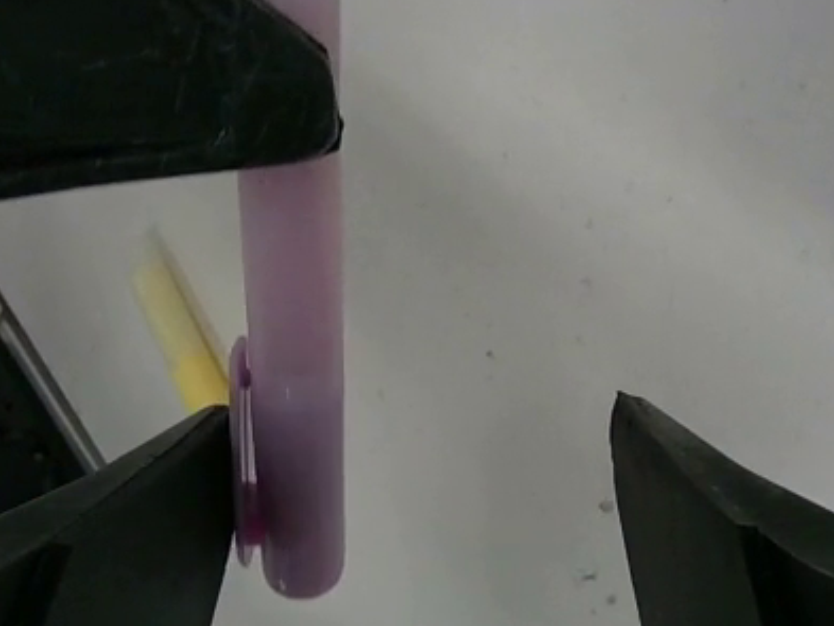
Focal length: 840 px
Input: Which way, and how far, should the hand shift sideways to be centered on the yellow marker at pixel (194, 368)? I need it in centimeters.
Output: 11.8 centimeters to the left.
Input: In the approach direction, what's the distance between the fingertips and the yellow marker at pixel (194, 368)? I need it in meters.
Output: Close to 0.155 meters.
